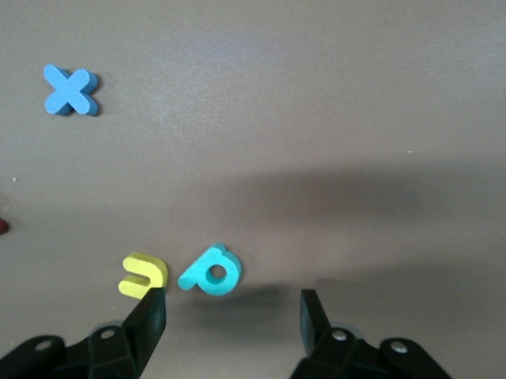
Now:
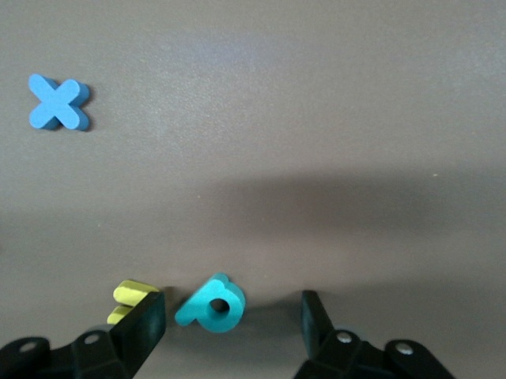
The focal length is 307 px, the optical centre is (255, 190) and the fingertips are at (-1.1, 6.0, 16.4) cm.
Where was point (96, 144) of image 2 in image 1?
[105, 128]
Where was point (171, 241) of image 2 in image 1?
[173, 215]
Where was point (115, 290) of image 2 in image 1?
[124, 260]
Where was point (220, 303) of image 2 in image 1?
[218, 269]
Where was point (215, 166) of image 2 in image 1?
[212, 147]
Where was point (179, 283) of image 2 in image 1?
[182, 252]
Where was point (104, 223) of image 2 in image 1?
[113, 199]
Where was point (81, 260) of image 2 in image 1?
[92, 234]
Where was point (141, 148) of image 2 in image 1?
[145, 130]
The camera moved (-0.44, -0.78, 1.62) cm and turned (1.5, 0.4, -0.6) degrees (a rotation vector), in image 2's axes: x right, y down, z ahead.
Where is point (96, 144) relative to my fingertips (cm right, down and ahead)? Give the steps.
Same point in image 1: (105, 128)
Lens distortion: small
With the camera's turn undone = (105, 128) rotated by (-1.5, -0.4, 0.6) degrees = (104, 135)
Parallax in y = 135 - 144 = -9 px, too small to triangulate
Depth ≈ 14.7 cm
Right of the camera = (x - centre x) · depth / focal length = (96 - 255) · 14.7 / 307 = -7.6 cm
Down from the camera = (y - centre y) · depth / focal length = (144 - 190) · 14.7 / 307 = -2.2 cm
From the fingertips = (right, down, depth) - fingertips = (-7.6, -2.2, 14.7) - (-1.1, 6.0, 16.4) = (-6.5, -8.2, -1.7) cm
Would the fingertips close on that exact spot? no
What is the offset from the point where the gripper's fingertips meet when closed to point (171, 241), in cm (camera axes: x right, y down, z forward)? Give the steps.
Same point in image 1: (173, 215)
Lens distortion: small
With the camera's turn undone = (173, 215) rotated by (-1.5, -0.4, 0.6) degrees = (170, 222)
Parallax in y = 222 - 241 = -19 px
Pixels from centre = 222 - 190 = 32 px
Depth = (focal length · move down - pixels from centre · move ahead) / parallax = (307 · (-0.78) - 32 · 1.62) / (-19) = (-239.46 - 51.84) / (-19) = -291.3 / (-19) = 15.3 cm
Right of the camera = (x - centre x) · depth / focal length = (171 - 255) · 15.3 / 307 = -4.2 cm
Down from the camera = (y - centre y) · depth / focal length = (241 - 190) · 15.3 / 307 = 2.5 cm
From the fingertips = (right, down, depth) - fingertips = (-4.2, 2.5, 15.3) - (-1.1, 6.0, 16.4) = (-3.1, -3.5, -1.1) cm
Would the fingertips close on that exact spot? no
